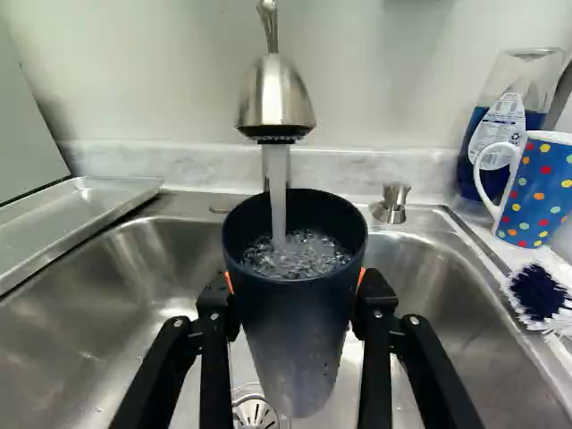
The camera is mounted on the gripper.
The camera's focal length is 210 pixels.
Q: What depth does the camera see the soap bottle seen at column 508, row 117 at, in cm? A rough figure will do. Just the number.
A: 29
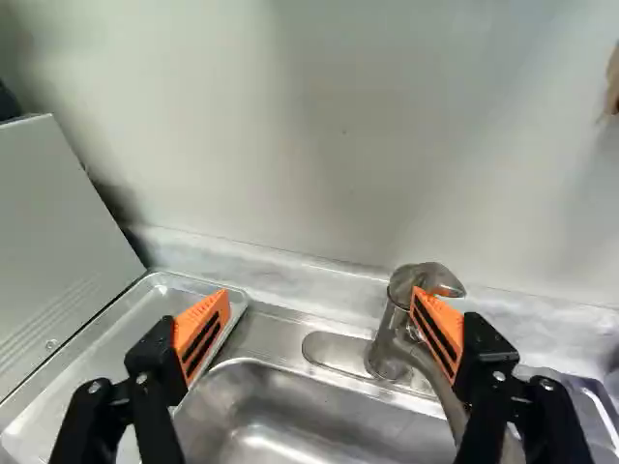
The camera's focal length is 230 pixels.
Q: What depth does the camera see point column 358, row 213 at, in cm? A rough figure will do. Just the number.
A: 33
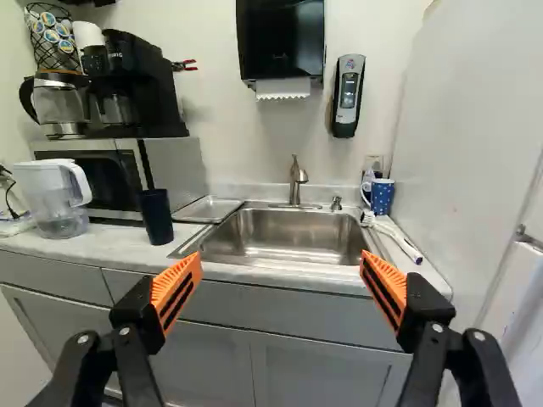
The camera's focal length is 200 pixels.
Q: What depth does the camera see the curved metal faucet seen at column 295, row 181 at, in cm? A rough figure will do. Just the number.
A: 90
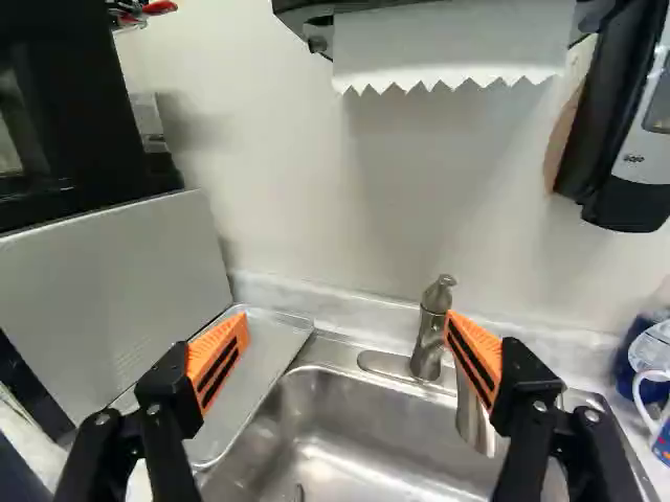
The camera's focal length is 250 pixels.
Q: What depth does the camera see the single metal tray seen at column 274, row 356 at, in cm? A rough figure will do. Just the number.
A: 52
